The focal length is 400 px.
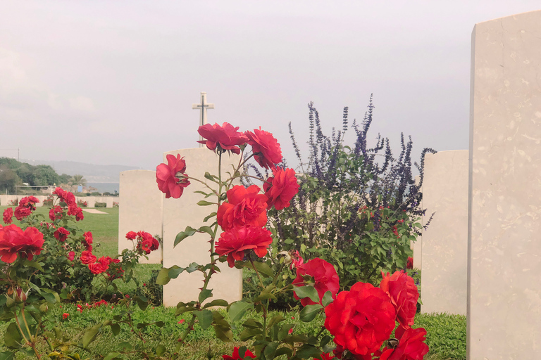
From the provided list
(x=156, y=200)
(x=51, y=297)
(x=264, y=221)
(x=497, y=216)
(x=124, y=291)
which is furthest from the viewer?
(x=156, y=200)

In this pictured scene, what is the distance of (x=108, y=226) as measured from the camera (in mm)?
15078

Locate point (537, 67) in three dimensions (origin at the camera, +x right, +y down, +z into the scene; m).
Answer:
(1.40, -0.59, 2.10)

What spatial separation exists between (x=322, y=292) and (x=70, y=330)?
2.98m

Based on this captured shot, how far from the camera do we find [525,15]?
7.04 feet

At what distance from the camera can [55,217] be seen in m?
4.20

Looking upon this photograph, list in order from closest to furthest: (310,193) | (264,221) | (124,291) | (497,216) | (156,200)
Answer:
(264,221) < (497,216) < (310,193) < (124,291) < (156,200)

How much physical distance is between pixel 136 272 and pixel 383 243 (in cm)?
392

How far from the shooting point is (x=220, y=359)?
248 cm

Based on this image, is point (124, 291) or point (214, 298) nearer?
point (214, 298)

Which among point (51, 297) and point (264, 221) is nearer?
point (264, 221)

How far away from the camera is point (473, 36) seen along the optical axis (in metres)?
2.22

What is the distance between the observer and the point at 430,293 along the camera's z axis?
4441mm

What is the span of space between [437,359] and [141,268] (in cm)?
482

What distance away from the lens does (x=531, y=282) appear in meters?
2.08

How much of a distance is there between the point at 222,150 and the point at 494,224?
150 cm

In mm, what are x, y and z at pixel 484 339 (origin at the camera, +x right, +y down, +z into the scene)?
(1128, 842, 2121)

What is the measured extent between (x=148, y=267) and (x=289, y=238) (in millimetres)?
3573

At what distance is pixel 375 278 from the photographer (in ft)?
13.5

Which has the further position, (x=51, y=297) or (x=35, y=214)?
(x=35, y=214)

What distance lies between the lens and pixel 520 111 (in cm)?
211

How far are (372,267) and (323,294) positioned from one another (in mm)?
2885

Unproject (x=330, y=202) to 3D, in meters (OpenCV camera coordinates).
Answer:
(0.60, 0.23, 4.02)
